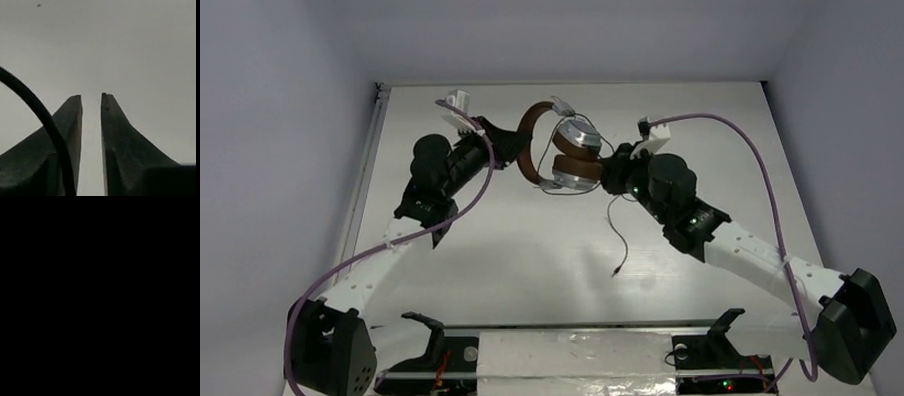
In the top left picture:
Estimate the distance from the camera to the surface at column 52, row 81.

about 45.8 centimeters

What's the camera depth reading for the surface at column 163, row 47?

about 40.5 centimeters

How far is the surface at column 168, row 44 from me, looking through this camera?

about 40.5 centimeters

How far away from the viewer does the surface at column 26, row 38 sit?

about 50.8 centimeters

